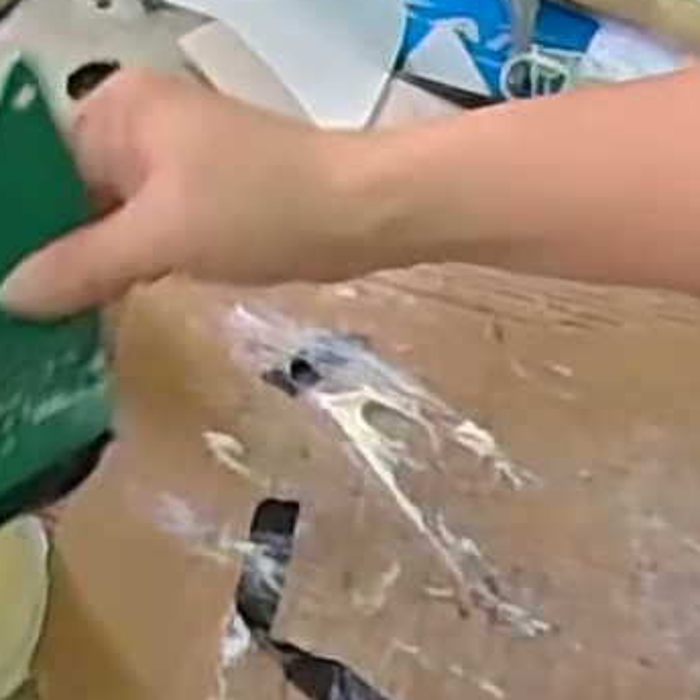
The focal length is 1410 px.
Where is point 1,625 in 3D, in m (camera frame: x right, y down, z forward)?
(-0.101, 0.079, 0.432)

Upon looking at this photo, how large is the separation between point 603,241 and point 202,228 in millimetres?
106

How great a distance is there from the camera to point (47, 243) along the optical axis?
1.276 feet

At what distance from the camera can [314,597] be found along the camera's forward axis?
18.33 inches

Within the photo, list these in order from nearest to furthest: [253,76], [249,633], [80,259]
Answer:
[80,259]
[249,633]
[253,76]

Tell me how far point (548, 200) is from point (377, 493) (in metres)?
0.15

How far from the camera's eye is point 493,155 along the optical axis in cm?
36.4

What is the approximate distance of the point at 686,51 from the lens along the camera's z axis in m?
0.60

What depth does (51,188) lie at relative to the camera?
0.39 meters

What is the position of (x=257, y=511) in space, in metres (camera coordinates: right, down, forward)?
(-0.030, 0.053, 0.481)

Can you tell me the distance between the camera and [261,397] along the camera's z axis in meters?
0.50

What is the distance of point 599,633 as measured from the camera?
458 mm

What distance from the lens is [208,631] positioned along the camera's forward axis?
0.46 meters

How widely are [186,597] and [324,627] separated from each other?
45 millimetres

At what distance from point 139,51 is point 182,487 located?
228 millimetres

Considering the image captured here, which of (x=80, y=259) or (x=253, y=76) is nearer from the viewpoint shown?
(x=80, y=259)

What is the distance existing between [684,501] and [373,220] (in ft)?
0.57

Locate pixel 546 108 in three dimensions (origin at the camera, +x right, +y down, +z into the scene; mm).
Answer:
(51, -63, 361)

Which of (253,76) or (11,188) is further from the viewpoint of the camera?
(253,76)

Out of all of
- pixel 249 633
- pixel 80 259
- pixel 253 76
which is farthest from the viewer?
pixel 253 76

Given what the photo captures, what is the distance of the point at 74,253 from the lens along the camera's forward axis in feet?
1.25

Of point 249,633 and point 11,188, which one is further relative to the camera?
point 249,633

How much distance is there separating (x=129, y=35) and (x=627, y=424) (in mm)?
289
